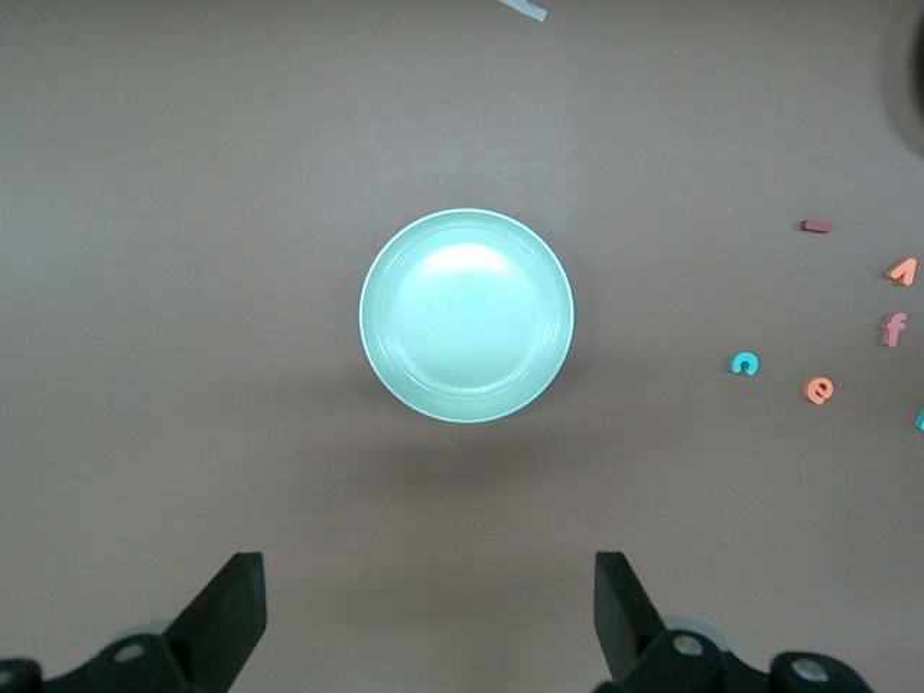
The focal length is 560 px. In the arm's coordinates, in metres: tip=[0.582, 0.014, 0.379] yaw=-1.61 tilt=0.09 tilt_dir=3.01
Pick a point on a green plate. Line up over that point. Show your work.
Green plate: pixel (465, 316)
Going straight down, the gripper lands at: (458, 345)
Offset right in the image: about 0.007 m
Offset up in the image: about 0.027 m
Image right, in the arm's axes = (cos(yaw), sin(yaw)) = (cos(-1.61), sin(-1.61)) = (-0.039, -0.999)
Image up, in the arm's axes = (-sin(yaw), cos(yaw)) = (0.999, -0.039)
Move = offset right * image right + offset up * image up = 0.007 * (-0.039, -0.999) + 0.027 * (0.999, -0.039) = (0.027, -0.008) m
New position = tip + move = (0.582, 0.014) + (0.027, -0.008) = (0.609, 0.006) m
Distance to move = sqrt(0.027^2 + (-0.008)^2) = 0.028 m
Lined up before moving (within 0.02 m)? 0.028 >= 0.02, so no
